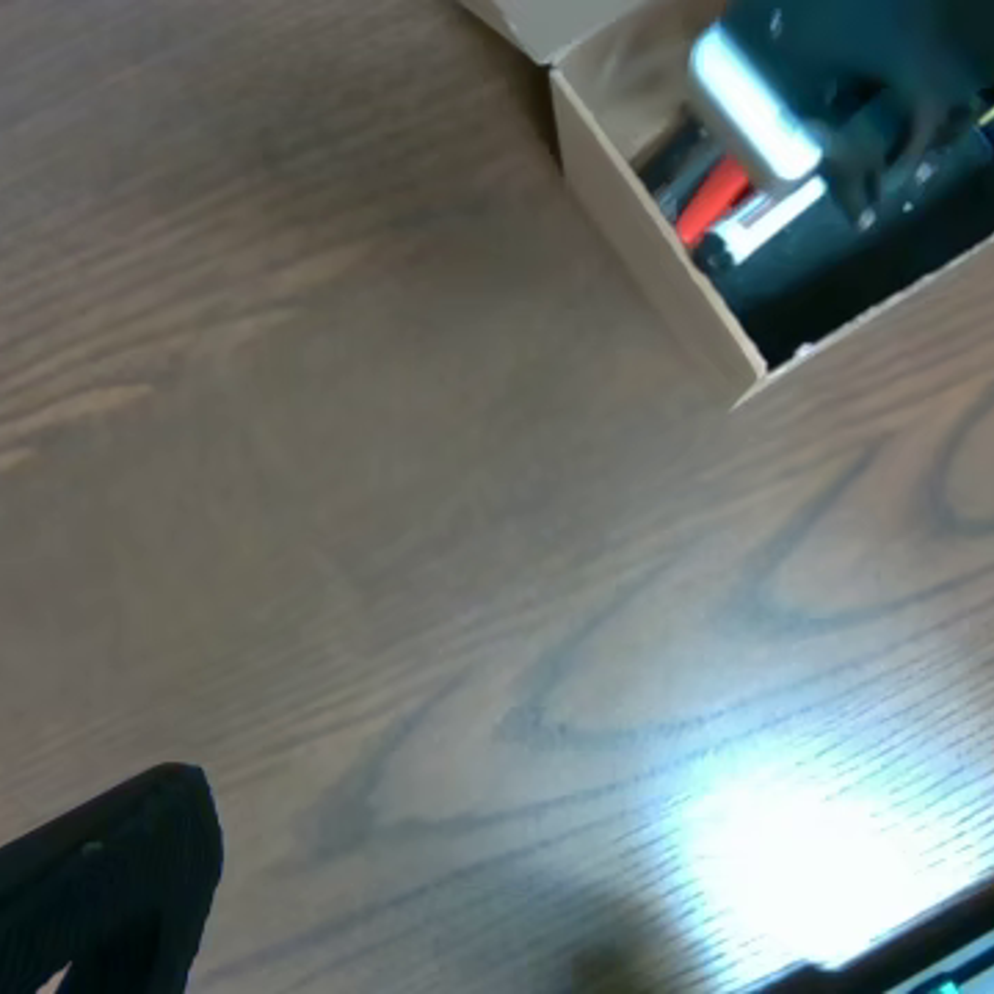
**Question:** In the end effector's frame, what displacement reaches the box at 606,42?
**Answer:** 0.6 centimeters to the left, 7.8 centimeters up, 29.6 centimeters forward

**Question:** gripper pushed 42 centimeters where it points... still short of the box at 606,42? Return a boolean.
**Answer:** false

